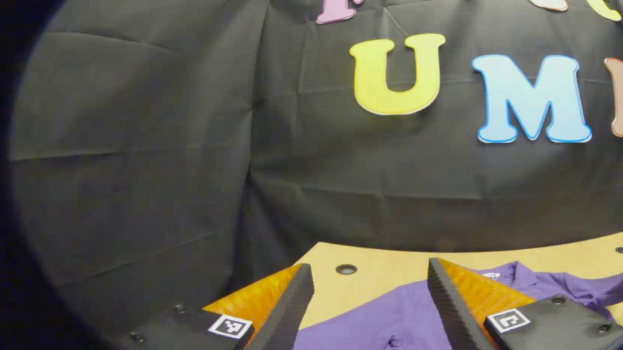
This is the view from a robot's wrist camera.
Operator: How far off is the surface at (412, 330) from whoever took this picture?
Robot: That's 0.327 m.
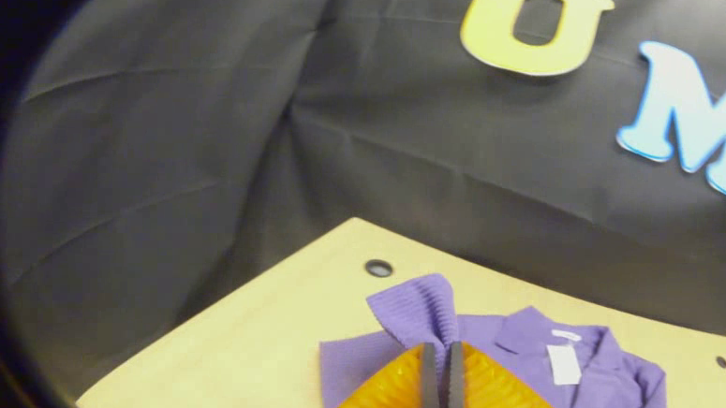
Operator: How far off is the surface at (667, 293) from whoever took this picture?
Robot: That's 0.405 m.
